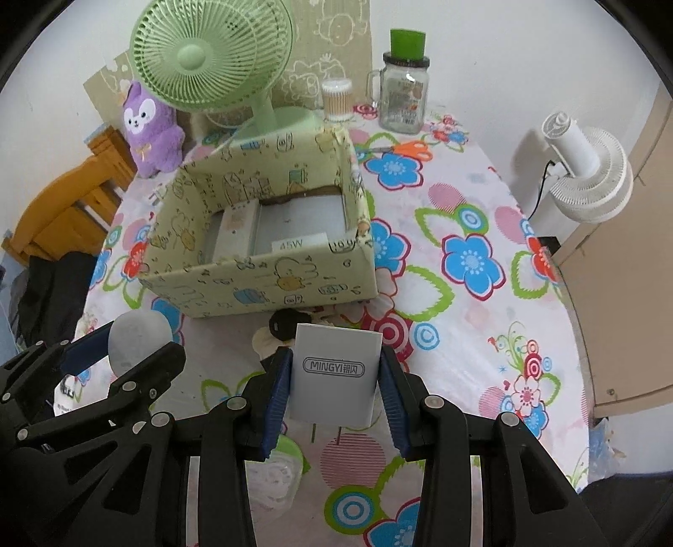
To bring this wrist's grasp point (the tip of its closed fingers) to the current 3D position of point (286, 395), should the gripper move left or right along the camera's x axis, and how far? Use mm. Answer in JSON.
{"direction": "left", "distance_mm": 22}

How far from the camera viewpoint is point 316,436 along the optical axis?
0.664 ft

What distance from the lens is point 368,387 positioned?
10.5 centimetres

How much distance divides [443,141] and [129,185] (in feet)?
2.126

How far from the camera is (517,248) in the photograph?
10.41 inches

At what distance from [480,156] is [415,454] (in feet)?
1.464

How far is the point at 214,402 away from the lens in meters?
0.220

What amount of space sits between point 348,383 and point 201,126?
1.925ft

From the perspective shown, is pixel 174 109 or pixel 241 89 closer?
pixel 241 89

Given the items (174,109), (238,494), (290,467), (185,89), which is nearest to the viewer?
(238,494)

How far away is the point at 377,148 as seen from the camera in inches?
14.08

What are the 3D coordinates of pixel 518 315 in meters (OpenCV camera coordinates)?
(0.200, 0.030, 0.230)

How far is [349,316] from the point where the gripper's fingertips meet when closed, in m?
0.121

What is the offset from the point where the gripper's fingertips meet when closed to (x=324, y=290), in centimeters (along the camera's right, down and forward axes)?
(-0.9, -3.4, 8.4)

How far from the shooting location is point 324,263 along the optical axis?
0.174 m

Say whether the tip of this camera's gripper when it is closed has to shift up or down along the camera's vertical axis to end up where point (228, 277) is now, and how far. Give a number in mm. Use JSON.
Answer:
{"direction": "up", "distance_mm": 44}

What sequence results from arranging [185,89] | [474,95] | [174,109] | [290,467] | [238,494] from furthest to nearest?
[474,95], [174,109], [185,89], [290,467], [238,494]

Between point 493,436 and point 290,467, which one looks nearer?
point 493,436

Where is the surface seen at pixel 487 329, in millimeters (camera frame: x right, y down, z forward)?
(155, 42, 228)

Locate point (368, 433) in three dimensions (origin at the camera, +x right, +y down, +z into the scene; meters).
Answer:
(0.029, 0.127, 0.200)

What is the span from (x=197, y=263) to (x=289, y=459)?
0.224 metres

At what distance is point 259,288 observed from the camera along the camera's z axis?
0.198 m

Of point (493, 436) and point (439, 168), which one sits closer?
point (493, 436)

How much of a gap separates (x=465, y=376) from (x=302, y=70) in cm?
55.1

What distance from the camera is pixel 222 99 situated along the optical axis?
0.240 metres

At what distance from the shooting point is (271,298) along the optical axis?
21.8cm

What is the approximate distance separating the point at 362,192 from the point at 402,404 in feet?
0.507
